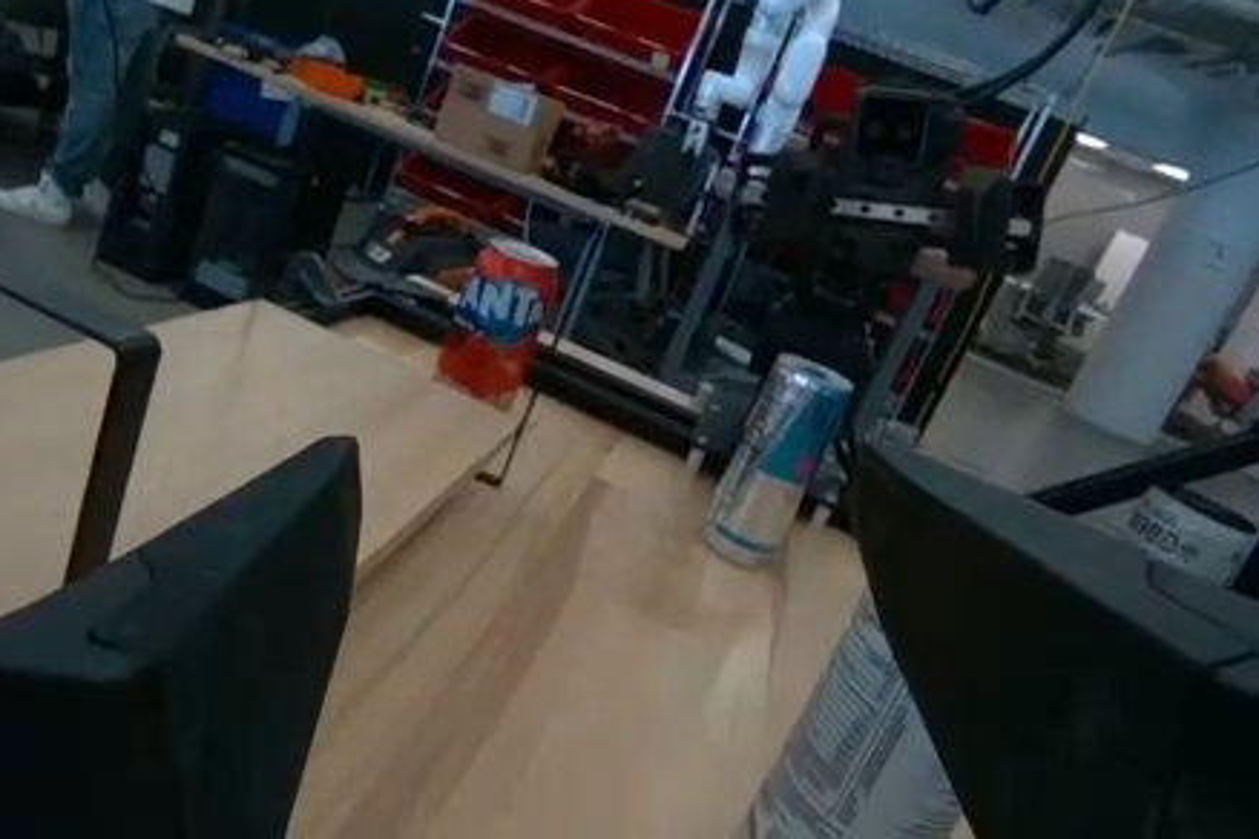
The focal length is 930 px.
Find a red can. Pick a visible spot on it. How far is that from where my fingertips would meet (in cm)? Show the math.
Where the fingertips would meet: pixel (633, 493), depth ≈ 11.0 cm
Red can: pixel (513, 291), depth ≈ 66.9 cm
Ahead = object depth - fingertip depth = 66.9 - 11.0 = 55.9 cm
Right of the fingertips ≈ -3.4 cm
Down from the fingertips ≈ -4.7 cm
Total distance = sqrt(ahead^2 + right^2 + down^2) = sqrt(55.9^2 + (-3.4)^2 + (-4.7)^2) = 56.2 cm
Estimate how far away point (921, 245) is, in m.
0.57
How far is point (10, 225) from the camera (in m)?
3.03
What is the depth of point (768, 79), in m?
2.62
